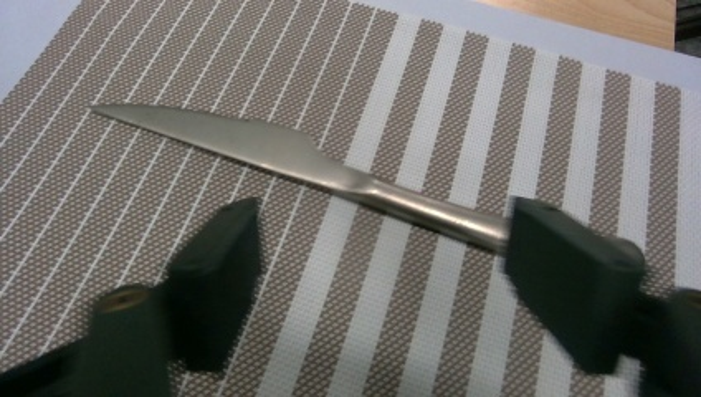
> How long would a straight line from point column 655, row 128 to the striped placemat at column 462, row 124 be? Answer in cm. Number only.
8.9
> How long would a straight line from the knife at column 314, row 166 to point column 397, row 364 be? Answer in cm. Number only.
8.1
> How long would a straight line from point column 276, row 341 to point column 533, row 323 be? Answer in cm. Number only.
9.3
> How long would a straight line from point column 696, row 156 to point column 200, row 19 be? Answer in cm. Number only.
23.6
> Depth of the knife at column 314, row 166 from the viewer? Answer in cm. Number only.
14.8
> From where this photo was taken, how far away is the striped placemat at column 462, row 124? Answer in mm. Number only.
158
